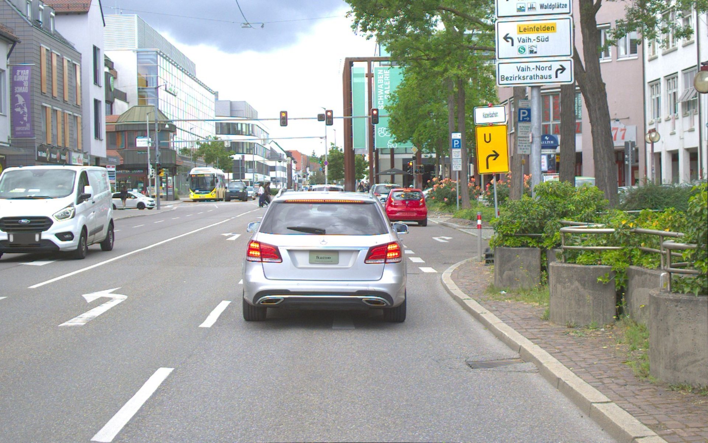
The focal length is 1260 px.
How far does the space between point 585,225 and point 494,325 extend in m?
2.59

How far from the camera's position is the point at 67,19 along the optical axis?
73.1m

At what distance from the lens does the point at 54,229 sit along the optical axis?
25.5m

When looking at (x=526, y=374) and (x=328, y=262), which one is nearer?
(x=526, y=374)

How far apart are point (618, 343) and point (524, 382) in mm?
1730

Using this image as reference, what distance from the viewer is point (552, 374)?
33.2ft

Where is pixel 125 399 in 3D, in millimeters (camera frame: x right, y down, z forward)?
(-1611, 1292, 8985)

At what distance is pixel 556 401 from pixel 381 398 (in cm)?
126

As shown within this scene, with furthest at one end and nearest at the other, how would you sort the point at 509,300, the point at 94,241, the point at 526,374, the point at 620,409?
the point at 94,241 → the point at 509,300 → the point at 526,374 → the point at 620,409

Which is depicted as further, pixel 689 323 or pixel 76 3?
pixel 76 3

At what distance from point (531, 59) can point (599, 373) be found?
51.3ft

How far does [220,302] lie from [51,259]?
9834 millimetres

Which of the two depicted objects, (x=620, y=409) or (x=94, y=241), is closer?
(x=620, y=409)

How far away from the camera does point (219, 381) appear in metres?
9.93

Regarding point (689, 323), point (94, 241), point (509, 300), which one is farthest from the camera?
point (94, 241)

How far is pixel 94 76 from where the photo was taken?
73.3 metres

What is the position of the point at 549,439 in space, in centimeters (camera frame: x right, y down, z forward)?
(122, 136, 779)

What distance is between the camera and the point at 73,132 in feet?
214

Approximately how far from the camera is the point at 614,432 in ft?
25.8

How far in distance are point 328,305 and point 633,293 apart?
3075mm

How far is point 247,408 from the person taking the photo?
880cm

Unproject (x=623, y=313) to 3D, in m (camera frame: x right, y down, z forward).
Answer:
(2.69, 0.95, 12.54)

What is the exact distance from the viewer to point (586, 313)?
502 inches
